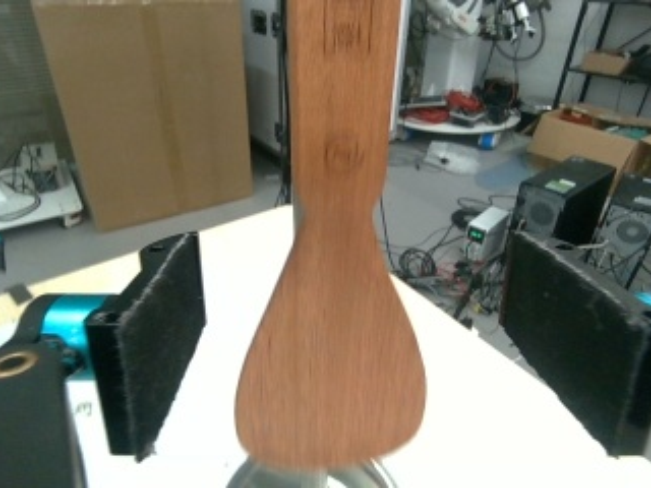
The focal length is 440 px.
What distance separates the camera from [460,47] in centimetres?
279.4

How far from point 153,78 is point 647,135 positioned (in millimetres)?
2352

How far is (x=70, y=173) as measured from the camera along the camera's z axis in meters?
2.192

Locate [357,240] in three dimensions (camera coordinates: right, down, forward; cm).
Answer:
(0.9, -0.1, 12.8)

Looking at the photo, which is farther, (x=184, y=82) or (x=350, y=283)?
(x=184, y=82)

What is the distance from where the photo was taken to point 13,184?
207.3 centimetres

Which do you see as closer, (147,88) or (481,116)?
(147,88)

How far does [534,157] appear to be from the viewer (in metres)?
2.629

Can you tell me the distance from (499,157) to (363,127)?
2.870 meters

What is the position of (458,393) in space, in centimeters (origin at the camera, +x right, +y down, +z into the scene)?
(13.1, 14.8, 44.3)

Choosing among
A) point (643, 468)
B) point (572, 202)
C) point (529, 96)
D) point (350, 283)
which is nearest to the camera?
point (350, 283)

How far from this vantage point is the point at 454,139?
2946mm

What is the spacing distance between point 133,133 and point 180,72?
31.2cm

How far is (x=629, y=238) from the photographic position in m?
1.493

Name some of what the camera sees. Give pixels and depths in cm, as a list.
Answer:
- blade [334, 377]: 15.6 cm

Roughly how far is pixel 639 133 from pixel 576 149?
0.289 meters

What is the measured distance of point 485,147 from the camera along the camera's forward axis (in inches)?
112.12

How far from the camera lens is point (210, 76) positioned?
5.973 ft
